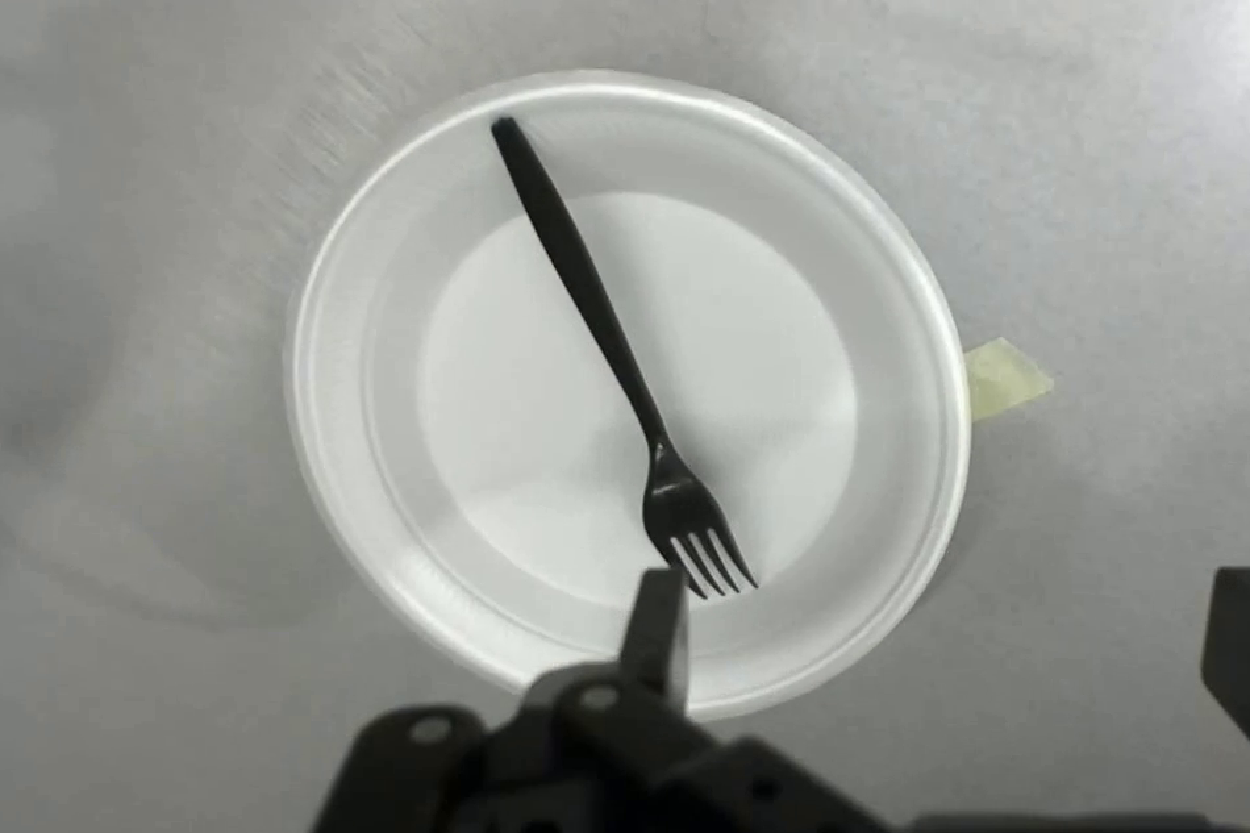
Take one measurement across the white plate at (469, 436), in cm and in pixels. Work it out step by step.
Real size: about 21.9 cm
Opposite edges: (290, 340), (967, 439)
Size in pixels = sqrt((967 - 290)^2 + (439 - 340)^2) = 684 px
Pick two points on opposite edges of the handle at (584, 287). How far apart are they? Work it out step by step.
Real size: about 11.2 cm
Opposite edges: (500, 118), (663, 445)
Size in pixels = sqrt((663 - 500)^2 + (445 - 118)^2) = 365 px
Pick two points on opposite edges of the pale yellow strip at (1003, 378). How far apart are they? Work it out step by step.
Real size: about 2.3 cm
Opposite edges: (989, 342), (1015, 406)
Size in pixels = sqrt((1015 - 989)^2 + (406 - 342)^2) = 69 px
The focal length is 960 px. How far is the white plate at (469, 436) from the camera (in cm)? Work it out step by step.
Distance = focal length * real size / size in pixels = 960 * 21.9 / 684 = 30.7 cm
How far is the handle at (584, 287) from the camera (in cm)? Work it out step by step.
Distance = focal length * real size / size in pixels = 960 * 11.2 / 365 = 29.5 cm
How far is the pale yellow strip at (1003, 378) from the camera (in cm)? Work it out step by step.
Distance = focal length * real size / size in pixels = 960 * 2.3 / 69 = 32.0 cm
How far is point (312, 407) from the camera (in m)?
0.323
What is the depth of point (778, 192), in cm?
28.5
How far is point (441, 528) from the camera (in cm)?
35.1
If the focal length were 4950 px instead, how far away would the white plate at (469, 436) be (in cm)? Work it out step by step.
Distance = focal length * real size / size in pixels = 4950 * 21.9 / 684 = 158.5 cm
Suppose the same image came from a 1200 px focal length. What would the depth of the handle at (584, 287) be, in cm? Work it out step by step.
Distance = focal length * real size / size in pixels = 1200 * 11.2 / 365 = 36.8 cm
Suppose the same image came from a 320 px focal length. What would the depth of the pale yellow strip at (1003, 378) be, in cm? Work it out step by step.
Distance = focal length * real size / size in pixels = 320 * 2.3 / 69 = 10.7 cm
